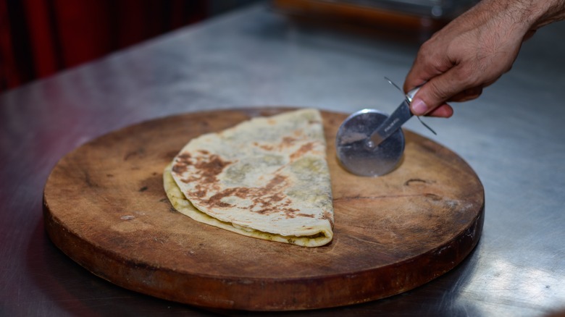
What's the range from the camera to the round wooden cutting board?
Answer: 789 millimetres
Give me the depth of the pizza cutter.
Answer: 956 millimetres
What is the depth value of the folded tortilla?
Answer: 937 millimetres
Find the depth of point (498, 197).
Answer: 975 millimetres
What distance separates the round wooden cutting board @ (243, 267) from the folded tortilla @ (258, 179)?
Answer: 162 millimetres
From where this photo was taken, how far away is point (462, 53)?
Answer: 917 millimetres
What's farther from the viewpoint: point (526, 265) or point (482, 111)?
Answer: point (482, 111)
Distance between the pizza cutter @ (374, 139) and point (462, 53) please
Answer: 116 millimetres
